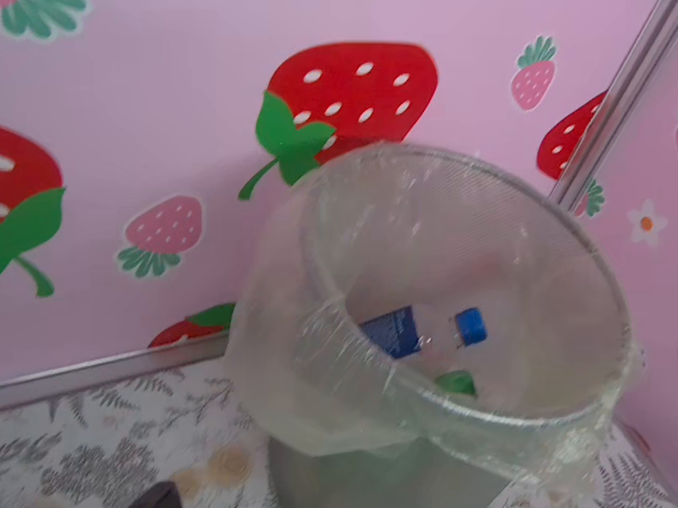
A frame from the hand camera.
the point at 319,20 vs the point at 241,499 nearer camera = the point at 319,20
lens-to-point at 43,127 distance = 42 centimetres
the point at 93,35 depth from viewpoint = 38 centimetres
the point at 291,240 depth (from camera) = 38 centimetres
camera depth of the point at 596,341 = 38 centimetres
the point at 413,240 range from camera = 49 centimetres
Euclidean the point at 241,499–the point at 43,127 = 34 centimetres
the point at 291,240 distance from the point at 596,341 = 24 centimetres
